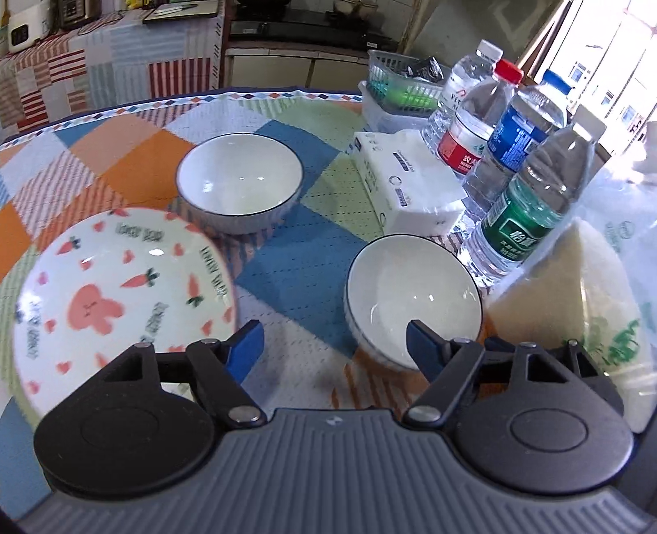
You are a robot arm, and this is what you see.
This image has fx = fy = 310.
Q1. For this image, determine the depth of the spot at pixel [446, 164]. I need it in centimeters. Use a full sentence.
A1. The spot at pixel [446, 164] lies at roughly 33.7 cm from the camera.

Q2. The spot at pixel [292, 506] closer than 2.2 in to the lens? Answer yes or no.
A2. Yes

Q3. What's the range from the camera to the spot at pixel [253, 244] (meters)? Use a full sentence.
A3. In camera coordinates, the spot at pixel [253, 244] has a depth of 0.297 m.

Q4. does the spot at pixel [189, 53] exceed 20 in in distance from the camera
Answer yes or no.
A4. Yes

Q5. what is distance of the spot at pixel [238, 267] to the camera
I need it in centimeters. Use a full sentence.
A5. From where the picture was taken, the spot at pixel [238, 267] is about 27.9 cm away.

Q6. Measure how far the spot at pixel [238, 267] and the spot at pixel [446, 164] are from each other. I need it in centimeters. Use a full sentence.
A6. Taking depth into account, the spot at pixel [238, 267] and the spot at pixel [446, 164] are 25.9 cm apart.

